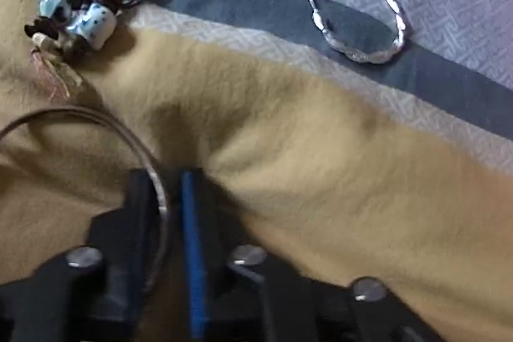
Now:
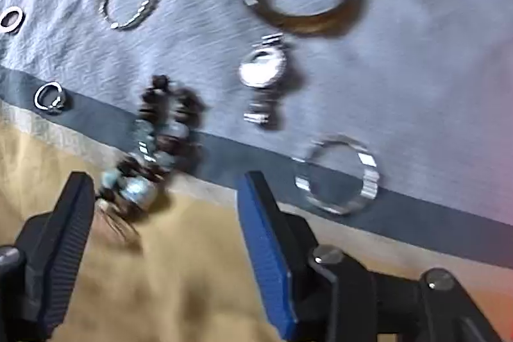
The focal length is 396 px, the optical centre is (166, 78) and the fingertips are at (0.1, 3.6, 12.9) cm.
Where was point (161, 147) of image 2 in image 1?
out of view
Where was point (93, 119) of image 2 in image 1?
out of view
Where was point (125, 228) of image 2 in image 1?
[68, 73]
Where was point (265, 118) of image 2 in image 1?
out of view
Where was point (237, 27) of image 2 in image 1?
out of view
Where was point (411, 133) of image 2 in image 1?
out of view
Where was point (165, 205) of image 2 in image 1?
[126, 43]
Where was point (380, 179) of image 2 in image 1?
[406, 30]
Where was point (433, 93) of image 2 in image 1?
out of view
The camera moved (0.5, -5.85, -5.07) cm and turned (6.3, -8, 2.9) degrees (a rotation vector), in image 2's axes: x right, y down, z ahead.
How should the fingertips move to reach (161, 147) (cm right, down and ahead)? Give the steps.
In image 1: out of view, so can't triangulate
Depth by eye ≈ 19.6 cm
Right of the camera = (x − centre x) × depth ÷ focal length = (161 − 166) × 19.6 ÷ 396 = -0.2 cm
Down from the camera = (y − centre y) × depth ÷ focal length = (147 − 78) × 19.6 ÷ 396 = 3.4 cm
Offset = (right, down, depth) − fingertips = (-0.2, 3.4, 19.6) − (0.1, 3.6, 12.9) = (-0.3, -0.2, 6.7) cm
Is that point where the fingertips would close? no
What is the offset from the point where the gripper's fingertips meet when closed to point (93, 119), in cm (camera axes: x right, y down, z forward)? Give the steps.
In image 1: out of view, so can't triangulate
Depth by eye ≈ 21.8 cm
Right of the camera = (x − centre x) × depth ÷ focal length = (93 − 166) × 21.8 ÷ 396 = -4.0 cm
Down from the camera = (y − centre y) × depth ÷ focal length = (119 − 78) × 21.8 ÷ 396 = 2.3 cm
Offset = (right, down, depth) − fingertips = (-4.0, 2.3, 21.8) − (0.1, 3.6, 12.9) = (-4.1, -1.3, 8.9) cm
Is that point where the fingertips would close? no
